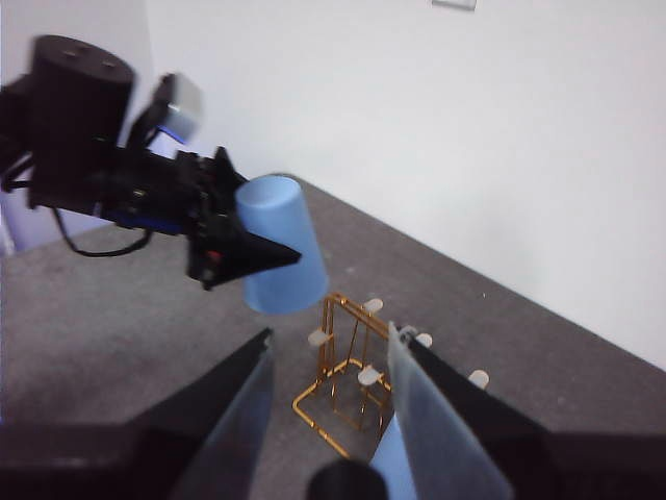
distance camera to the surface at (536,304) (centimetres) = 88.3
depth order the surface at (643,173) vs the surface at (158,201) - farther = surface at (643,173)
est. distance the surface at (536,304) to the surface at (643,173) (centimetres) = 30.0
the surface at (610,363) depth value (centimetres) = 77.7
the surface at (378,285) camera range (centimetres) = 87.9
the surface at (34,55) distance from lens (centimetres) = 28.3
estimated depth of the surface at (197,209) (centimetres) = 36.1
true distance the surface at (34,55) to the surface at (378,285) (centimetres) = 67.4
